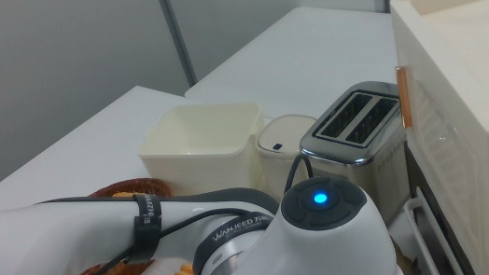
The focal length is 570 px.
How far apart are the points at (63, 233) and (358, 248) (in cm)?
23.4
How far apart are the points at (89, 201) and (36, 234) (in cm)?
8.3
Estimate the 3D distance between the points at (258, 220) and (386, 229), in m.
0.121
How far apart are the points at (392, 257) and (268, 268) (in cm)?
11.0
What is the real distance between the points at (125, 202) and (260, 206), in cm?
12.9
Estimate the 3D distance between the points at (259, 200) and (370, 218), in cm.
14.0
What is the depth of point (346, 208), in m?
0.455
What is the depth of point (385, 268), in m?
0.478
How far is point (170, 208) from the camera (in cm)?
53.6
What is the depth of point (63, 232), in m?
0.449
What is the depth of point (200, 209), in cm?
54.8
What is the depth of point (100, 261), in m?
0.517
